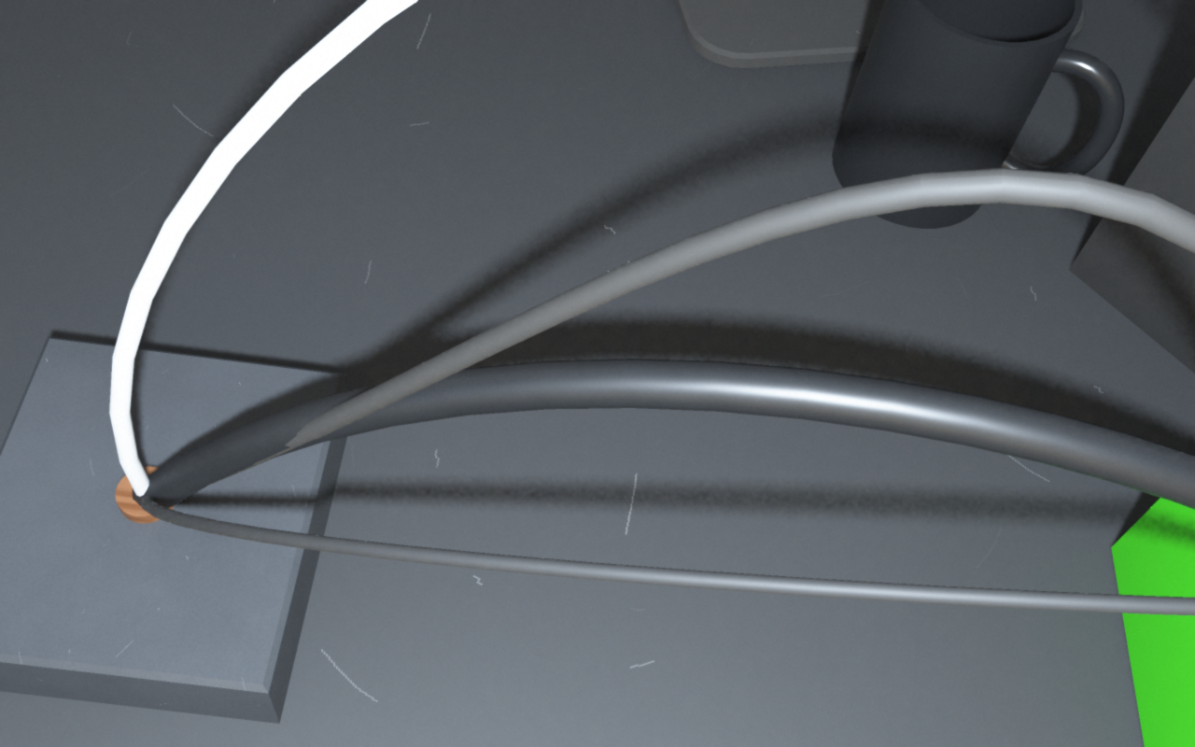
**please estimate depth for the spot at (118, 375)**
It's roughly 34.5 cm from the lens.

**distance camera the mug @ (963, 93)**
50.2 cm or so.

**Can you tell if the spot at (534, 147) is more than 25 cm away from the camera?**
Yes.

